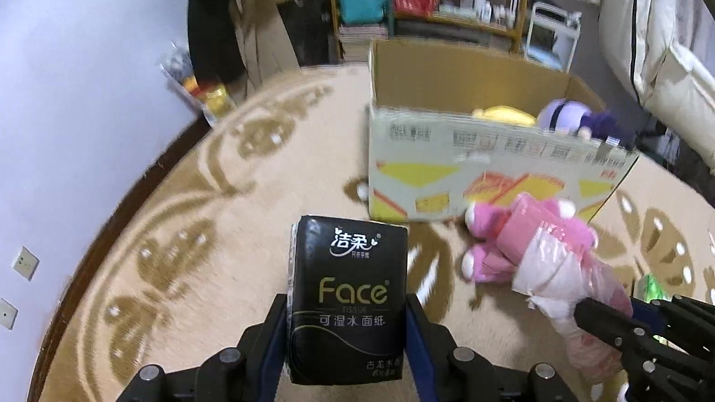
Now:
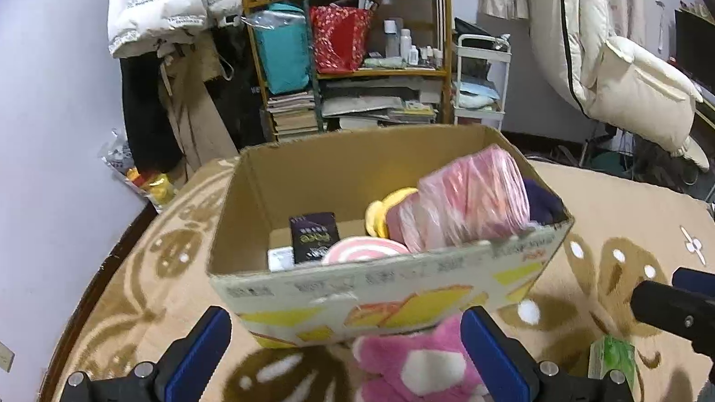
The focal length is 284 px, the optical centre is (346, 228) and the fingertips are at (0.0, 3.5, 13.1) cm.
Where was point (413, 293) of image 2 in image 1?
[526, 174]
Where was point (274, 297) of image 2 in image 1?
[427, 145]
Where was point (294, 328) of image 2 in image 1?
[419, 191]
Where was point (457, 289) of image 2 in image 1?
[554, 183]
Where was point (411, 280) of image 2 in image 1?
[531, 158]
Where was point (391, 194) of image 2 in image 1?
[491, 107]
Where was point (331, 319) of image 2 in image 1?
[455, 186]
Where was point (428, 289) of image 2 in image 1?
[537, 174]
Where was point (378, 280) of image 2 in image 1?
[512, 148]
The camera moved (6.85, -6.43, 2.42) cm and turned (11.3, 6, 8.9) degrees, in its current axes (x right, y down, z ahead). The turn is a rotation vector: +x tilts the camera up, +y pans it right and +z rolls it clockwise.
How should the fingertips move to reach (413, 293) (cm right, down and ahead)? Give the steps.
Match in image 1: (526, 174)
Lens distortion: too large to triangulate
Estimated depth ≈ 17.5 cm
Right of the camera ≈ 4.3 cm
Down from the camera ≈ 4.2 cm
Offset = (right, down, depth) - fingertips = (4.3, 4.2, 17.5) - (0.0, 3.5, 13.1) = (4.3, 0.7, 4.4) cm
Would the fingertips close on that exact spot? no
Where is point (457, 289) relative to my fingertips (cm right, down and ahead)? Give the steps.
Match in image 1: (554, 183)
Lens distortion: too large to triangulate
Estimated depth ≈ 18.1 cm
Right of the camera ≈ 7.6 cm
Down from the camera ≈ 4.2 cm
Offset = (right, down, depth) - fingertips = (7.6, 4.2, 18.1) - (0.0, 3.5, 13.1) = (7.6, 0.7, 5.0) cm
Would the fingertips close on that exact spot? no
